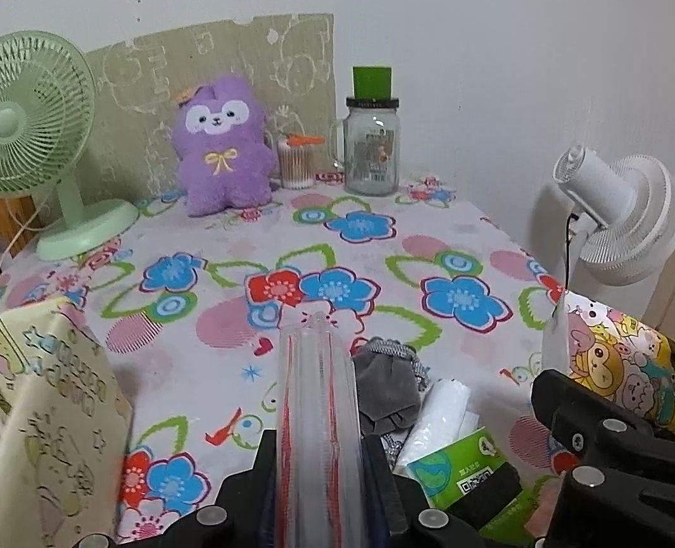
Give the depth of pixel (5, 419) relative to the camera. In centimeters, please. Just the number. 16.5
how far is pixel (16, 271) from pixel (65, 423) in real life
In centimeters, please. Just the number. 45.8
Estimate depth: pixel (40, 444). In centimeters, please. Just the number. 11.1
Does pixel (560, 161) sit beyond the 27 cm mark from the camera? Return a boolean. True
